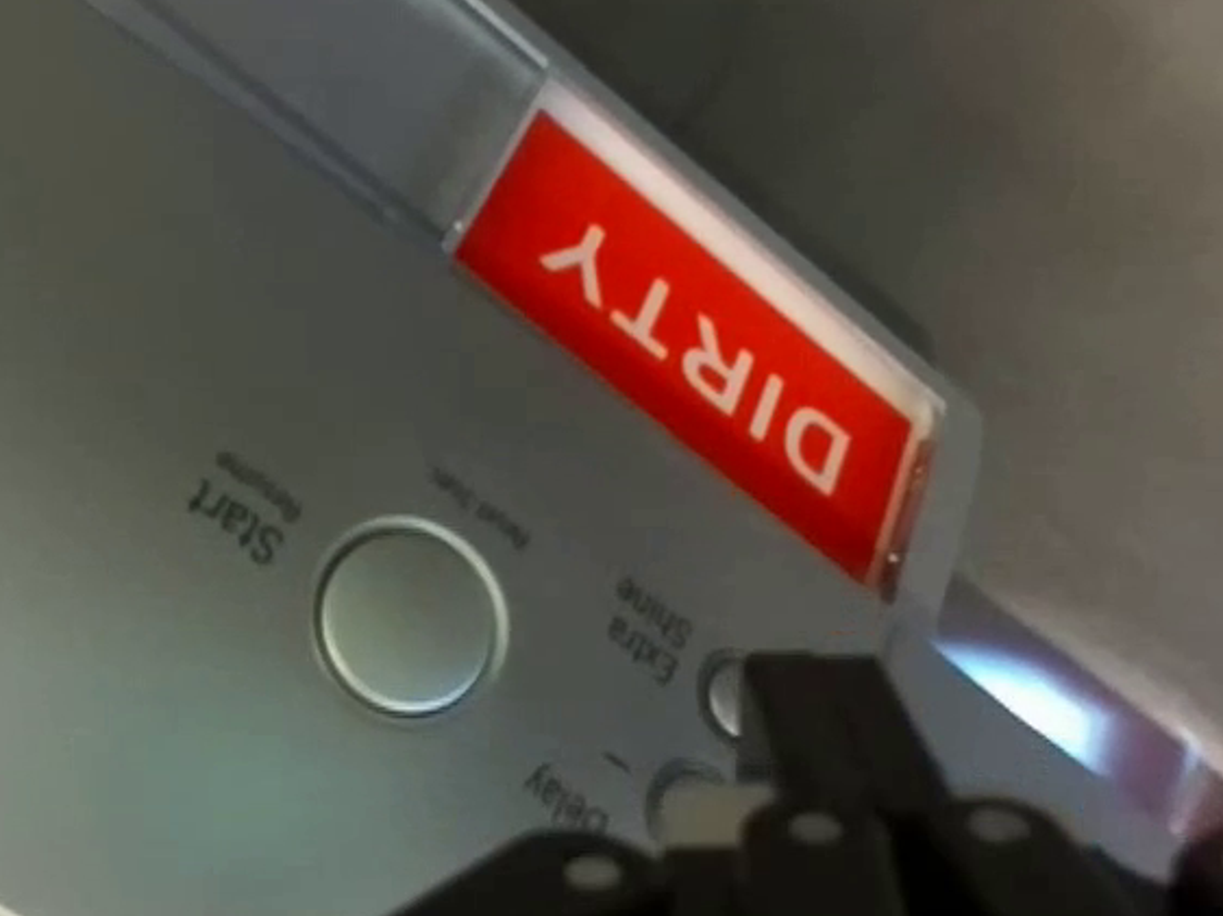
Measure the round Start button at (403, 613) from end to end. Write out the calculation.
Real size ≈ 2.1 cm
Edges: (344, 547), (473, 691)
Apparent size = √((473 - 344)² + (691 - 547)²) = 193 px
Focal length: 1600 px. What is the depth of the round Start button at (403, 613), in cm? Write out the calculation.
Depth = focal length × real size / apparent size = 1600 × 2.1 / 193 = 17.4 cm
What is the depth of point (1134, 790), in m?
0.234
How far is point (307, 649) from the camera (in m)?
0.169
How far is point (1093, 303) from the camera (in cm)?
92.9
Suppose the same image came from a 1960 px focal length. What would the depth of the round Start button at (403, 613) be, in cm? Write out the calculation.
Depth = focal length × real size / apparent size = 1960 × 2.1 / 193 = 21.3 cm
